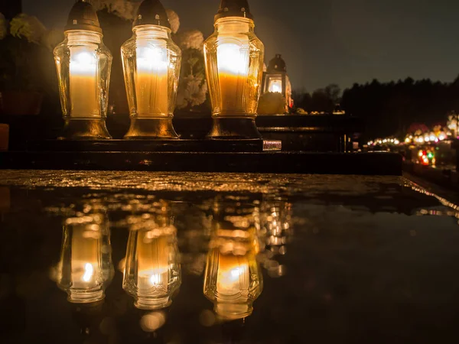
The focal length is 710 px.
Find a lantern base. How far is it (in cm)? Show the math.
Pixel: (151, 129)
Endpoints: (129, 129), (174, 129)
Span in pixels = 174 − 129 = 45 px
Actual span ≈ 8.0 cm
Depth = focal length × actual span ÷ span in pixels = 710 × 8.0 ÷ 45 = 126.2 cm
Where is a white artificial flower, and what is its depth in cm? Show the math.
Pixel: (27, 27)
Endpoints: (11, 22), (44, 34)
Span in pixels = √((44 − 11)² + (34 − 22)²) = 35 px
Actual span ≈ 8.8 cm
Depth = focal length × actual span ÷ span in pixels = 710 × 8.8 ÷ 35 = 178.5 cm
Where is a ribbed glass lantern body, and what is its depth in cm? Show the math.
Pixel: (234, 67)
Endpoints: (233, 17), (235, 116)
Span in pixels = √((235 − 233)² + (116 − 17)²) = 99 px
Actual span ≈ 16.7 cm
Depth = focal length × actual span ÷ span in pixels = 710 × 16.7 ÷ 99 = 119.8 cm
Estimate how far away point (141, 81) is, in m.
1.236
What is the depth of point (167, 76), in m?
1.240
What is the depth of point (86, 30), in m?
1.260
